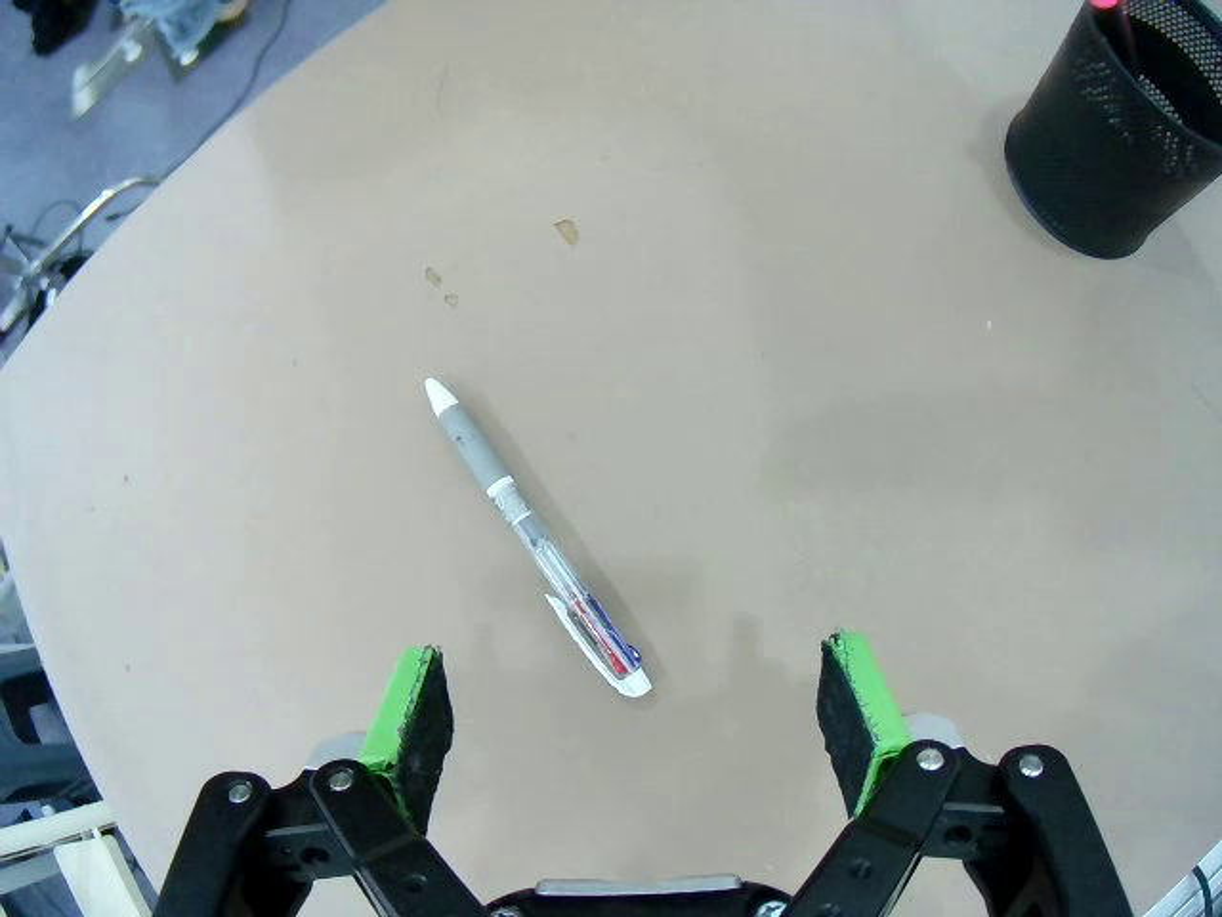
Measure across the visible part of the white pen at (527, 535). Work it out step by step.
Real size ≈ 13.7 cm
Edges: (426, 392), (641, 696)
Size in pixels = √((641 - 426)² + (696 - 392)²) = 372 px
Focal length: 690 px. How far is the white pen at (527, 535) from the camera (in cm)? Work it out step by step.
Distance = focal length · real size / size in pixels = 690 · 13.7 / 372 = 25.4 cm
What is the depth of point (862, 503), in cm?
23.6
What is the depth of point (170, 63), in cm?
144.1
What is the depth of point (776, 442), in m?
0.243
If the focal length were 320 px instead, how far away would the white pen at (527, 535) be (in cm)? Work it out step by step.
Distance = focal length · real size / size in pixels = 320 · 13.7 / 372 = 11.8 cm
